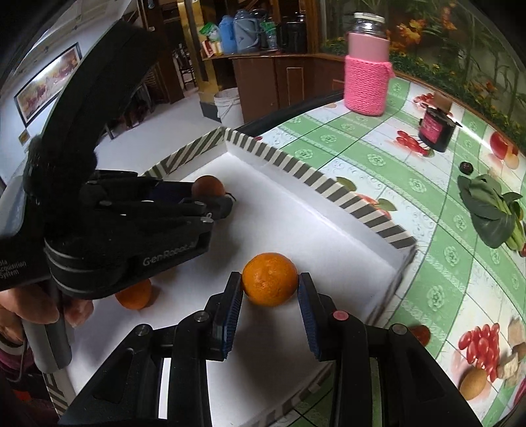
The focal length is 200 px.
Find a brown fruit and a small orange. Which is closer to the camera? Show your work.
Brown fruit: at (207, 186), depth ≈ 15.8 cm
Small orange: at (135, 297), depth ≈ 11.8 cm
Comparison: 11.8 < 15.8
Closer to the camera: small orange
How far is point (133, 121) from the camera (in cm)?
242.4
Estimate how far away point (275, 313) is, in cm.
12.4
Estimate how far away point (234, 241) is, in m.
0.16
